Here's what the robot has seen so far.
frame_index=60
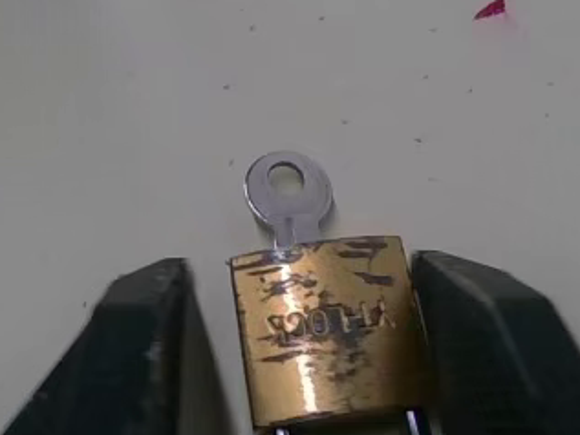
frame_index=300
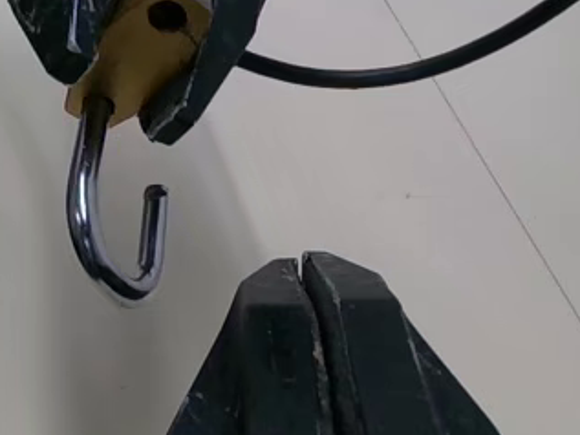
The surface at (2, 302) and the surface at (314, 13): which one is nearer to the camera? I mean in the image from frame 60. The surface at (2, 302).
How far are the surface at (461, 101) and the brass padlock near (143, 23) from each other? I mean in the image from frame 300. 15.7 inches.
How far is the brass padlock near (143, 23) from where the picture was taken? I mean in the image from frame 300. 3.5 inches.
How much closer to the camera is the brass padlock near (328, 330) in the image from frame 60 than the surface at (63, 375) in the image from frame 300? 5.5 inches.
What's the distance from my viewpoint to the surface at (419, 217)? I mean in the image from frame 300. 14.5 inches.
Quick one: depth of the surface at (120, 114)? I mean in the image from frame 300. 4.1 inches.
